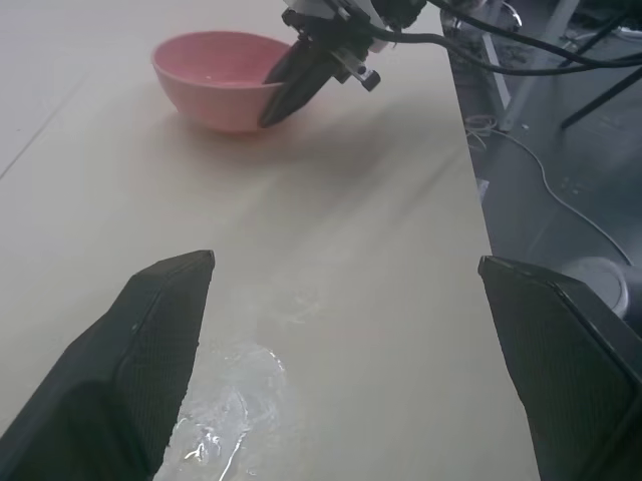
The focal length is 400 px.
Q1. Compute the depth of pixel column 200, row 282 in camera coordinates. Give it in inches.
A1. 4 in

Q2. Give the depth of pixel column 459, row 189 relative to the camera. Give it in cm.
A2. 33 cm

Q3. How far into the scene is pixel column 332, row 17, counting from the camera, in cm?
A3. 27 cm

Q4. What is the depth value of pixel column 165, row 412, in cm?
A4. 7 cm

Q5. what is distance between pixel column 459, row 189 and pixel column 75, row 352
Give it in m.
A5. 0.31 m

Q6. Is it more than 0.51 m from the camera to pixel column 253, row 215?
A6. no

